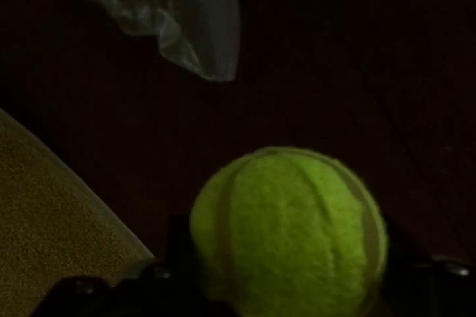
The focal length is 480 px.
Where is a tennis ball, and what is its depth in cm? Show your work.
Location: (287, 230)
Edge pixels: (210, 178), (370, 306)
Span in the image = √((370 - 210)² + (306 - 178)²) = 205 px
Real span ≈ 5.7 cm
Depth = focal length · real span / span in the image = 480 · 5.7 / 205 = 13.3 cm
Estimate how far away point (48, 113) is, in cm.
28.0
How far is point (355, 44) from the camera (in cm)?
27.5
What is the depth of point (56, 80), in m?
0.272
